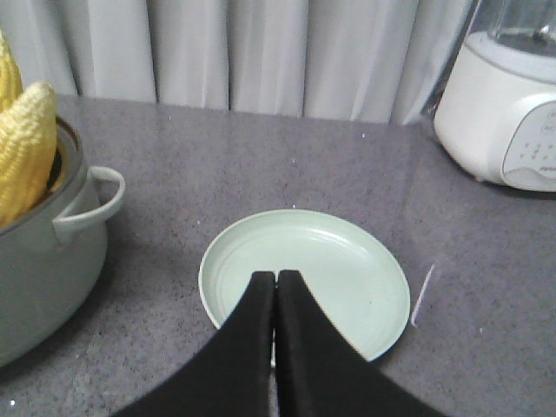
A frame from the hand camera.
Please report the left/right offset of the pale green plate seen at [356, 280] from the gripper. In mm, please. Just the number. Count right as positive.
83

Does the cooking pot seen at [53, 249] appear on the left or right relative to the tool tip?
left

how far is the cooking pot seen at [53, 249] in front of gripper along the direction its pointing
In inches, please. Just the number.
7.3

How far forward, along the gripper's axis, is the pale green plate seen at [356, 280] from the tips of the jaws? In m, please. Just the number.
0.280

